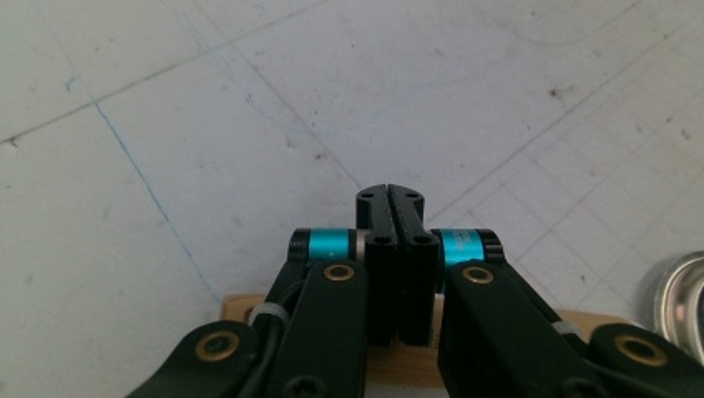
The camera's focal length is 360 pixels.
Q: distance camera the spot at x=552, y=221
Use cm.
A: It's roughly 13.4 cm from the lens.
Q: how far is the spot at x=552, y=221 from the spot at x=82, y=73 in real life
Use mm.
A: Around 204 mm.
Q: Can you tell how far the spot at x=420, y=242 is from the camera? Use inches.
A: Maybe 3.2 in.
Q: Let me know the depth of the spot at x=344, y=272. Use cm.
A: The depth is 7.2 cm.
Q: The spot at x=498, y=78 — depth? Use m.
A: Roughly 0.169 m from the viewpoint.
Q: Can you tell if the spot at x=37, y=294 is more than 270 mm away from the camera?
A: no
